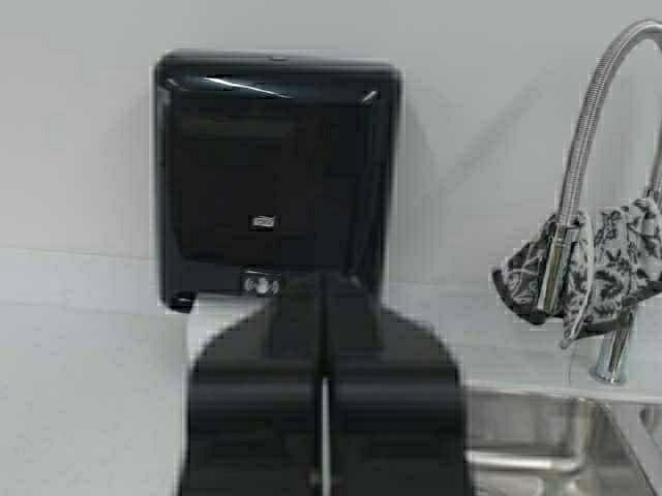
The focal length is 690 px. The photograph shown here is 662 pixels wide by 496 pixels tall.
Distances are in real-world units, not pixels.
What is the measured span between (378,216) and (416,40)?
0.24 m

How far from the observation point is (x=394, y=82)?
776 mm

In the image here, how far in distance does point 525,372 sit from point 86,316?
0.65m

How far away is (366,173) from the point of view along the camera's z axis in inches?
31.12

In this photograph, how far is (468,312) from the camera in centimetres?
100.6

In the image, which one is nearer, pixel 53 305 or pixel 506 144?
pixel 506 144

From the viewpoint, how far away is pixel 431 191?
0.95m

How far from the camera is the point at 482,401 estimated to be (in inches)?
36.70

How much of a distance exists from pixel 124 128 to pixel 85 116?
0.06 m

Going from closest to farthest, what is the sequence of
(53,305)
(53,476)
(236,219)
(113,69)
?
(53,476) < (236,219) < (113,69) < (53,305)

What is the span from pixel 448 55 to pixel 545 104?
5.68 inches

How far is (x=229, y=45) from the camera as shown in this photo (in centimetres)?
89.6

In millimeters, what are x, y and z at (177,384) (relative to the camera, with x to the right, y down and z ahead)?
(-200, 150, 873)

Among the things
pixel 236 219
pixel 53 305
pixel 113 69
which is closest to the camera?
pixel 236 219

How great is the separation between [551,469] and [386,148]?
1.647 ft

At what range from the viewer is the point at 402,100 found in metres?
0.91

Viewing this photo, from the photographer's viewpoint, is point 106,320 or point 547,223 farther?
point 106,320

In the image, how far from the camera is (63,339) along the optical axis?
0.96m

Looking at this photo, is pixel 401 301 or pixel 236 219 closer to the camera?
pixel 236 219

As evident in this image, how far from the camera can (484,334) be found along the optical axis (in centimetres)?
101.4

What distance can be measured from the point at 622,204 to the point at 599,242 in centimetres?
17.2

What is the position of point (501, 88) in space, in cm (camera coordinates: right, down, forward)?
(21.8, -23.6, 89.7)

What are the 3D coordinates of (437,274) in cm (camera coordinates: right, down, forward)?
(14.8, 0.9, 99.3)
